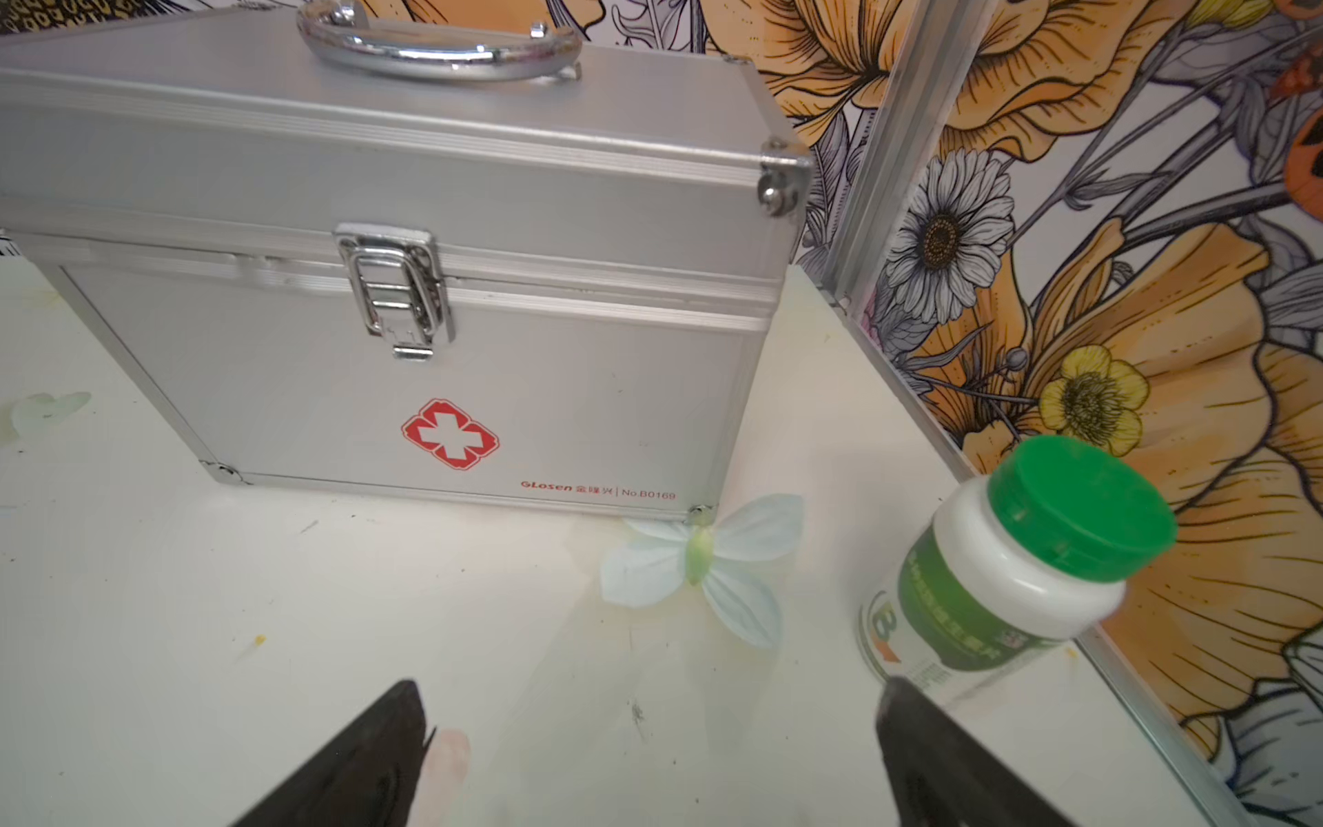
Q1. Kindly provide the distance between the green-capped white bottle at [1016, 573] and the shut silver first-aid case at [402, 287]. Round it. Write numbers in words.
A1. Twenty-one centimetres

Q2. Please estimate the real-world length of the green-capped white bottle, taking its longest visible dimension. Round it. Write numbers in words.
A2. Eleven centimetres

